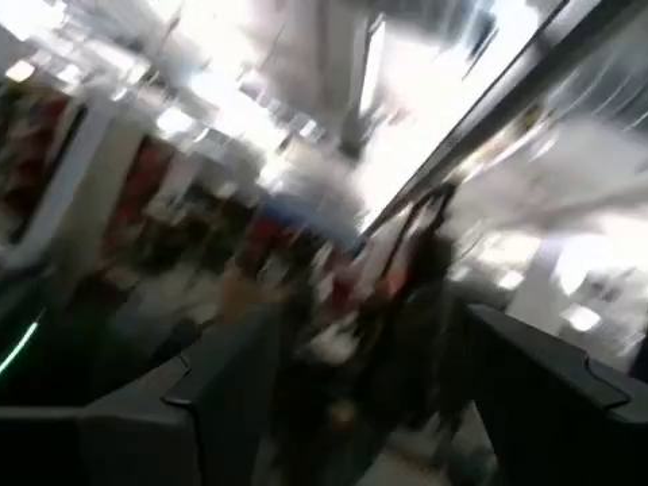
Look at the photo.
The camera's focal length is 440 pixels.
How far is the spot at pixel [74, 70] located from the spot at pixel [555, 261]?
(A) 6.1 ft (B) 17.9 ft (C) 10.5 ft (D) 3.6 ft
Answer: (B) 17.9 ft
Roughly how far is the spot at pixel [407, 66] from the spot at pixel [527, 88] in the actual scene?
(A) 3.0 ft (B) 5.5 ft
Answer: (B) 5.5 ft
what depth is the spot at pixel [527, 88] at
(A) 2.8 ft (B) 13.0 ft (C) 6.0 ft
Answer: (C) 6.0 ft
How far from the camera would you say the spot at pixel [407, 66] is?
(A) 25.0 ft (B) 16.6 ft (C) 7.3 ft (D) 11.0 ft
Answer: (D) 11.0 ft
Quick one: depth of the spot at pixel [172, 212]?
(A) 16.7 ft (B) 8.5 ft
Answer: (A) 16.7 ft
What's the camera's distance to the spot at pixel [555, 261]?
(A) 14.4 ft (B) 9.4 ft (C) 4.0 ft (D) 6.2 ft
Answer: (A) 14.4 ft
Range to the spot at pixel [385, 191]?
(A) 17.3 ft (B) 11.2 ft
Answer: (A) 17.3 ft
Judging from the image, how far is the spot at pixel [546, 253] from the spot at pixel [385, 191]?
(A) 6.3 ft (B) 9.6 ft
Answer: (A) 6.3 ft
